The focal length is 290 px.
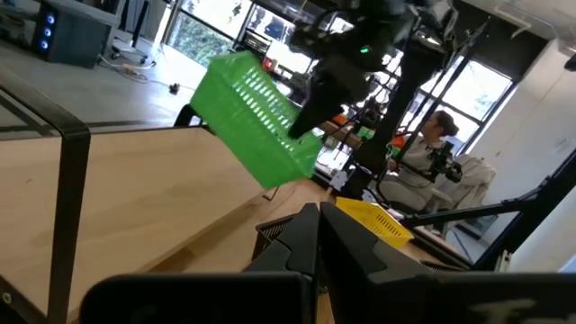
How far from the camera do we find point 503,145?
136.89 inches

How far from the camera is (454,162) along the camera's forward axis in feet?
6.57

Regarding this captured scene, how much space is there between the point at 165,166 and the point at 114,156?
60 mm

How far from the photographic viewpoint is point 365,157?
73.2cm

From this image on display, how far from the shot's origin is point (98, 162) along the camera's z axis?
0.33 metres

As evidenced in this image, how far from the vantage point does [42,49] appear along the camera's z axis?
2.48 meters

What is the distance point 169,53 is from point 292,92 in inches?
69.28

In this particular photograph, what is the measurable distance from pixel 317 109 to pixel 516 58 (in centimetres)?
410.1

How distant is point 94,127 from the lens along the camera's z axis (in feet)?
6.59

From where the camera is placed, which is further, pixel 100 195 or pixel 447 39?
pixel 447 39

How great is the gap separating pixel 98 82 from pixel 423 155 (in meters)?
2.91

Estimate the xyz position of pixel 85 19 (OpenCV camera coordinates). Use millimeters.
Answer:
(-1838, -1302, 2574)

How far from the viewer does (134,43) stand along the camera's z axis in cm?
369.4

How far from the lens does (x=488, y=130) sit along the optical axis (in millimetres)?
3516

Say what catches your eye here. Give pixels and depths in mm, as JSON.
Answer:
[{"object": "person", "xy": [416, 156], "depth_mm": 2130}]

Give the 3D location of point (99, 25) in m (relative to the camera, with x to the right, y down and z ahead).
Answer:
(-1.800, -1.312, 2.711)

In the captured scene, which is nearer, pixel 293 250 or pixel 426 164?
pixel 293 250

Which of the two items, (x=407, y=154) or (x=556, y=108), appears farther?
(x=556, y=108)
